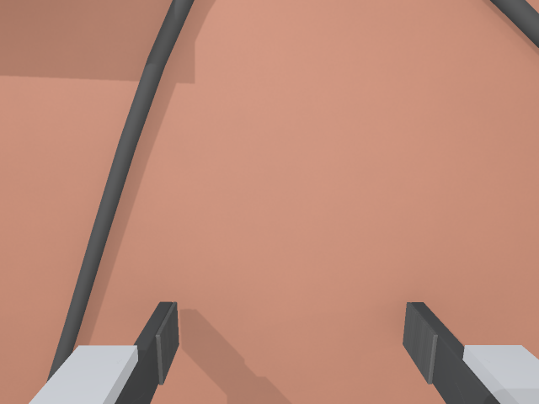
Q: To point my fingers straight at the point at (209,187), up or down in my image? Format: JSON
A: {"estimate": "up"}
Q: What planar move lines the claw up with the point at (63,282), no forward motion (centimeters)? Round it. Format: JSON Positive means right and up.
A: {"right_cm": -8, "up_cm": 1}
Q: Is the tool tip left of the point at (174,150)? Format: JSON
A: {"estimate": false}
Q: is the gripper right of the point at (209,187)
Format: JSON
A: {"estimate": true}
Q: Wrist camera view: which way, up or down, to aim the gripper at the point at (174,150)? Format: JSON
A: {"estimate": "up"}
